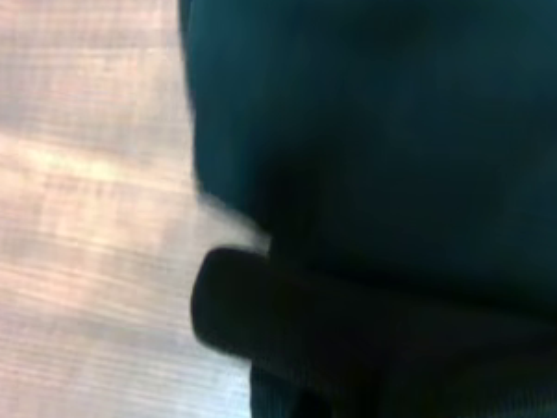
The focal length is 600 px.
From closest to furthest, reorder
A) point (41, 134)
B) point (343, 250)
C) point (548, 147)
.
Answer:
point (548, 147) < point (343, 250) < point (41, 134)

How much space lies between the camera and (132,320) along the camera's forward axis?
0.26 meters

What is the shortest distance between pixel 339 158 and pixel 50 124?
112 mm

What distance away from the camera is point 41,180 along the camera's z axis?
9.86 inches

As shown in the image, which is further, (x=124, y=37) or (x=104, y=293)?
(x=104, y=293)

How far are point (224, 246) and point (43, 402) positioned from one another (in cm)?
10.8

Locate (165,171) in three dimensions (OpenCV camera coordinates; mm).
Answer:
(-42, -15, 238)

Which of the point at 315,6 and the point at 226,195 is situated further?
the point at 226,195

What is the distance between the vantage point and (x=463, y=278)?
217mm

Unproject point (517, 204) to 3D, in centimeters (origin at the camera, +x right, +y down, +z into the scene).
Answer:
(8.7, -0.2, 20.9)

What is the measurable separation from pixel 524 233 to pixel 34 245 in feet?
0.63

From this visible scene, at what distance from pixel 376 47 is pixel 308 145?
1.70 inches

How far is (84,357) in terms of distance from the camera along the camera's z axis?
265 millimetres

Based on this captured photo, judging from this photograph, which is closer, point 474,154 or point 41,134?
point 474,154

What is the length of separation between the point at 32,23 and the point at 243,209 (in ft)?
0.34

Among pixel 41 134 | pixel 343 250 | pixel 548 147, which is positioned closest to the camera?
pixel 548 147

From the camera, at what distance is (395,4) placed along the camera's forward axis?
207mm

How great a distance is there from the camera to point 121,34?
230mm

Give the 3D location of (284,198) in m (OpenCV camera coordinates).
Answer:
(0.003, -0.004, 0.228)

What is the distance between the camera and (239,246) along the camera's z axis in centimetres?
24.1

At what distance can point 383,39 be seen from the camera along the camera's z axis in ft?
0.69

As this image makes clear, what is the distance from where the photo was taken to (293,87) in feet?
0.72

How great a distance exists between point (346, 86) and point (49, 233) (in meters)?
0.13
